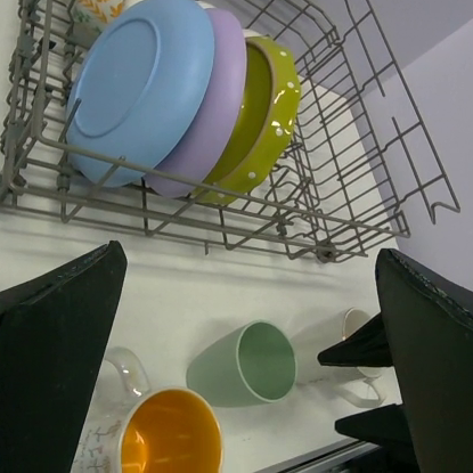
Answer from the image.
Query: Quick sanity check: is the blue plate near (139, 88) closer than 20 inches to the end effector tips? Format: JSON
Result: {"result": true}
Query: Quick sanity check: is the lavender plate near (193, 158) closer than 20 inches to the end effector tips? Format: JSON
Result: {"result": true}
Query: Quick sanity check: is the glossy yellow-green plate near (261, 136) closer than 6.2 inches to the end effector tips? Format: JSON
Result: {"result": false}
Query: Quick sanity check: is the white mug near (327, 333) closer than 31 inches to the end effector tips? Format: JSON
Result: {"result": true}
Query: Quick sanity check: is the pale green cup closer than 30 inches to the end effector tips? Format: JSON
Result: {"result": true}
